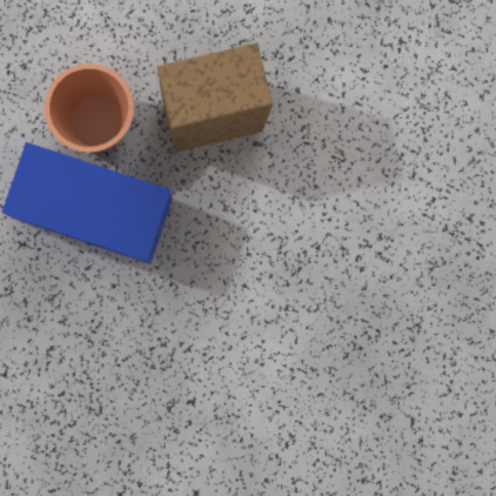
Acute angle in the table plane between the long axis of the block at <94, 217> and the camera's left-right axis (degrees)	18
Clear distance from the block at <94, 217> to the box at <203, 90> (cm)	2.6
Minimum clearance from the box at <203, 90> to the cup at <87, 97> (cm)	1.6
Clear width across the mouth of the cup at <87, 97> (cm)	4.3
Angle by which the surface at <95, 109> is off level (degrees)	0
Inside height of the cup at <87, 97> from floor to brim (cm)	4.0
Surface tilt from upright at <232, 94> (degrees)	90
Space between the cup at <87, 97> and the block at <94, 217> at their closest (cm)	0.4
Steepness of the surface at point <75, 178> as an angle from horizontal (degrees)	0
